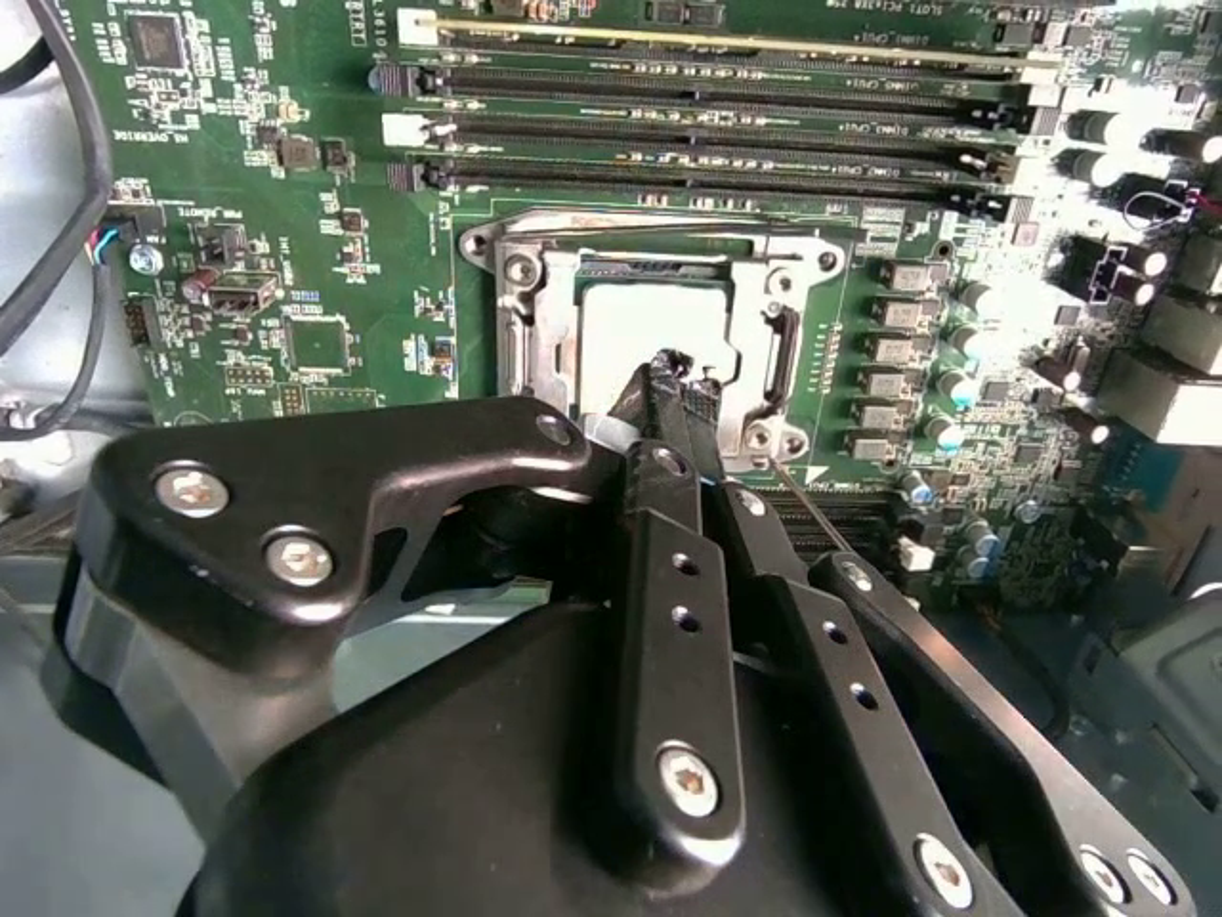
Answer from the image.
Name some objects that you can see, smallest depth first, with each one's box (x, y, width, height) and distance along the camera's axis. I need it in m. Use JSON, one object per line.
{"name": "black cable", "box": [0, 0, 113, 357], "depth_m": 0.160}
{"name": "black square chip", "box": [128, 13, 59, 58], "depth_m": 0.175}
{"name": "black RAM slot", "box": [445, 67, 535, 53], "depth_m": 0.178}
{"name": "cylindrical capacitor", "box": [1146, 130, 76, 34], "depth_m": 0.185}
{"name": "cylindrical capacitor", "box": [1083, 111, 59, 34], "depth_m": 0.186}
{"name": "cylindrical capacitor", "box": [1069, 151, 56, 38], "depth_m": 0.188}
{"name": "cylindrical capacitor", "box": [179, 267, 41, 37], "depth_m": 0.191}
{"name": "green circuit board", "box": [61, 0, 1161, 535], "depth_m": 0.191}
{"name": "cylindrical capacitor", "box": [1111, 269, 46, 37], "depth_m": 0.200}
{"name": "cylindrical capacitor", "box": [960, 283, 44, 32], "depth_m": 0.203}
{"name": "cylindrical capacitor", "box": [947, 325, 42, 36], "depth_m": 0.208}
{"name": "cylindrical capacitor", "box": [1031, 355, 50, 37], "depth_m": 0.214}
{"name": "cylindrical capacitor", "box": [936, 369, 44, 38], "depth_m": 0.215}
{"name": "cylindrical capacitor", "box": [1060, 407, 51, 38], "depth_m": 0.221}
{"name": "cylindrical capacitor", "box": [924, 411, 42, 42], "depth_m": 0.224}
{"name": "cylindrical capacitor", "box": [897, 470, 39, 36], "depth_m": 0.233}
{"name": "cylindrical capacitor", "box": [962, 520, 39, 38], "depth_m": 0.242}
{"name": "cylindrical capacitor", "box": [959, 546, 30, 35], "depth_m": 0.245}

